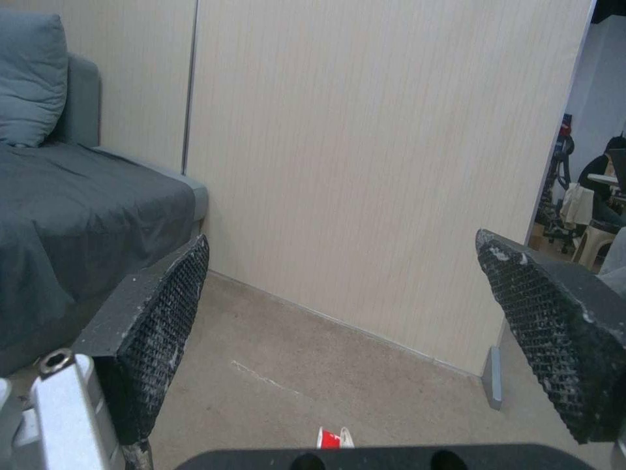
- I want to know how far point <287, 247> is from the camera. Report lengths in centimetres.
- About 128.4 centimetres
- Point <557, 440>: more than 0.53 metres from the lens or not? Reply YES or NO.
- YES
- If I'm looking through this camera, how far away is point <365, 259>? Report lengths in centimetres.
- About 119.8 centimetres
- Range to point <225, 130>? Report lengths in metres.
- About 1.241 metres
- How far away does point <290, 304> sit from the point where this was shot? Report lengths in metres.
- About 1.319 metres
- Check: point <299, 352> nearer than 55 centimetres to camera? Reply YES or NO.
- NO
